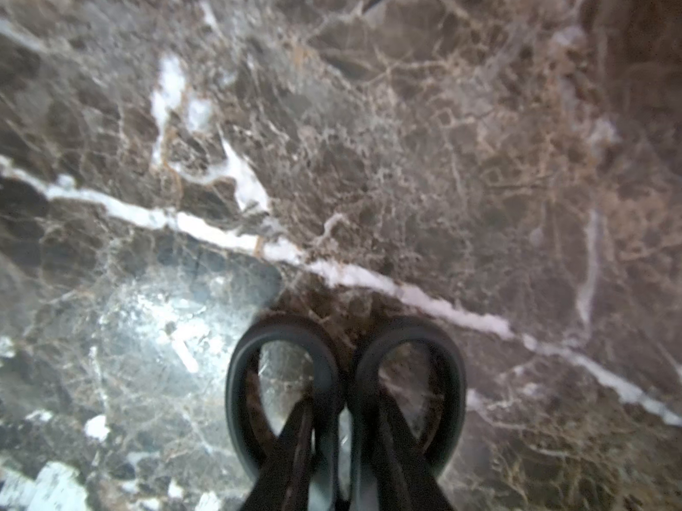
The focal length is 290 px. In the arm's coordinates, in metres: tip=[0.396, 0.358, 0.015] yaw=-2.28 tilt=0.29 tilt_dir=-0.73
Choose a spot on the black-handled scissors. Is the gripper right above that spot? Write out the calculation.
Black-handled scissors: at (394, 472)
Where the gripper would land: (353, 421)
Offset right in the image ~ 0.008 m
Offset up in the image ~ 0.007 m, after correcting for the viewing angle (in raw pixels, the point is below the landing spot)
Image right, in the arm's axes = (cos(yaw), sin(yaw)) = (cos(-2.28), sin(-2.28)) = (-0.651, -0.759)
Image up, in the arm's axes = (-sin(yaw), cos(yaw)) = (0.759, -0.651)
Move = offset right * image right + offset up * image up = 0.008 * (-0.651, -0.759) + 0.007 * (0.759, -0.651) = (0.000, -0.011) m
New position = tip + move = (0.396, 0.358) + (0.000, -0.011) = (0.396, 0.347) m
Distance to move = sqrt(0.000**2 + (-0.011)**2) = 0.011 m
Lined up (within 0.02 m)? 0.011 < 0.02, so yes
